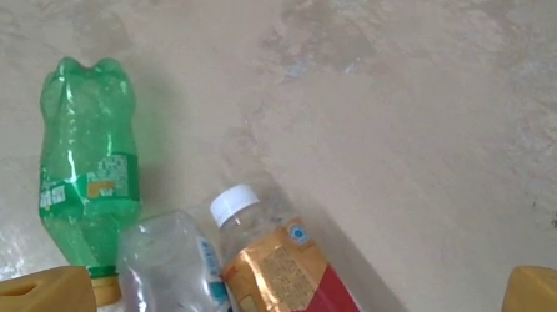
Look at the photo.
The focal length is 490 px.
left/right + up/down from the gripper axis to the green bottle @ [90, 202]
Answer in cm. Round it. You'd move 13 cm left and 11 cm down.
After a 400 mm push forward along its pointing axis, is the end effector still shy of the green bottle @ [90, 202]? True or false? false
